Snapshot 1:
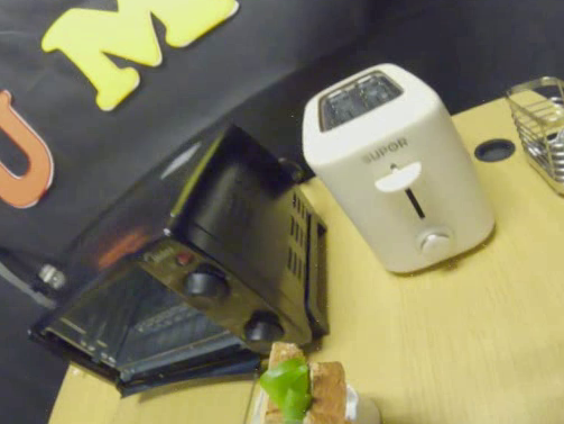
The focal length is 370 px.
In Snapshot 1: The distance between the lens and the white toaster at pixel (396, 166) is 247 millimeters.
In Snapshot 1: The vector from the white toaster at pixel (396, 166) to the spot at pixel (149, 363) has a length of 377 millimeters.
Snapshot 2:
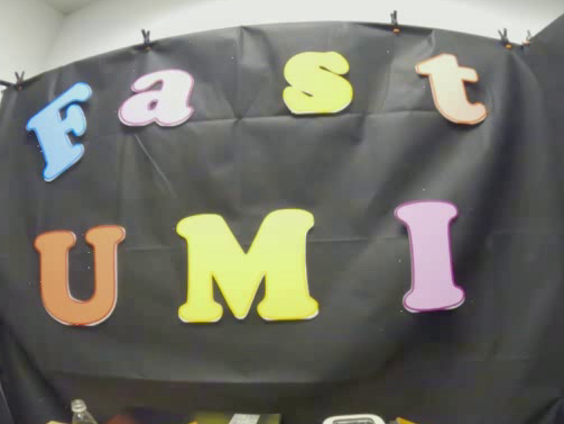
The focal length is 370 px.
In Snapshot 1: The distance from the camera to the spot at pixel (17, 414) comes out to 692 millimeters.
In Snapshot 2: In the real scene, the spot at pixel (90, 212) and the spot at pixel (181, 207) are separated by 268 millimeters, point to point.
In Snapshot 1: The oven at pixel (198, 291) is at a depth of 242 millimeters.
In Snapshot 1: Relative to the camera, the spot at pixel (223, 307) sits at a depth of 266 millimeters.
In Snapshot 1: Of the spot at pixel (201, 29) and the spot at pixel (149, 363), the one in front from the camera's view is the spot at pixel (149, 363).
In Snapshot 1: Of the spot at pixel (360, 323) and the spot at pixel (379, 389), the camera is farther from the spot at pixel (360, 323).
